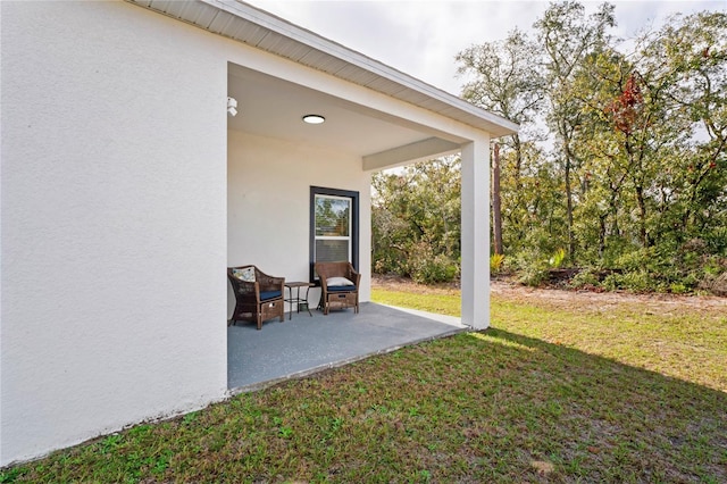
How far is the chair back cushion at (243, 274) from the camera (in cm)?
531.6
